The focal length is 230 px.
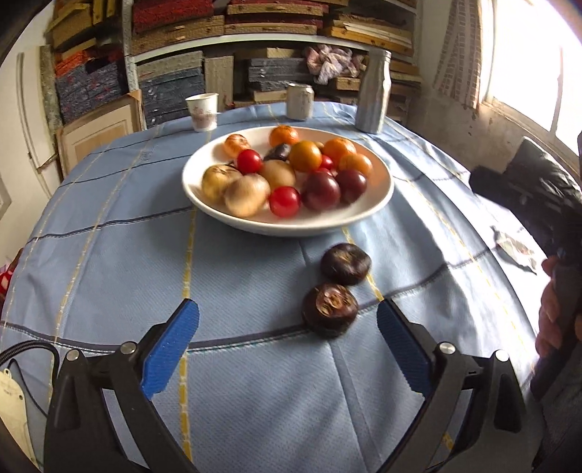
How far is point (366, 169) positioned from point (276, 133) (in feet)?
0.50

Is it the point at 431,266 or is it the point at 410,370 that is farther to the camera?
the point at 431,266

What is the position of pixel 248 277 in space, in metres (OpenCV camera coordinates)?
(-0.036, 0.034, 0.184)

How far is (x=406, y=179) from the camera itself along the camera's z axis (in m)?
0.32

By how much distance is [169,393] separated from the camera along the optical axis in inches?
4.31

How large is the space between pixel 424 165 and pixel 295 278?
1.167 ft

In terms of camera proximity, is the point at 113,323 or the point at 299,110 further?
the point at 299,110

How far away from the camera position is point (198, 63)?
909 mm

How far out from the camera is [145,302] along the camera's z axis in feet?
0.52

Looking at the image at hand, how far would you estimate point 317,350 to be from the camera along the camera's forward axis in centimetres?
14.2

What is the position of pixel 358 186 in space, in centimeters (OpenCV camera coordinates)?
(7.1, -5.3, 22.7)

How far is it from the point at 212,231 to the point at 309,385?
0.17 meters

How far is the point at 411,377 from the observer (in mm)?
65

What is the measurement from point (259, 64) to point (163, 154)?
1.06 meters

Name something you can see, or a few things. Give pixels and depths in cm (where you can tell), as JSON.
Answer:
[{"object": "metal bottle", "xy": [375, 89], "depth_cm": 39.3}, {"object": "can", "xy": [300, 100], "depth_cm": 45.4}, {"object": "white bowl", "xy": [232, 214]}, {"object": "paper cup", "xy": [203, 111], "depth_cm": 40.8}]

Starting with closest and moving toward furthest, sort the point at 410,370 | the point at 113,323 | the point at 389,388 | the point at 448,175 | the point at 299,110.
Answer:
the point at 410,370 → the point at 389,388 → the point at 113,323 → the point at 448,175 → the point at 299,110

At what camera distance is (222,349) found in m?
0.14

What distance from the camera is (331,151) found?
285 millimetres
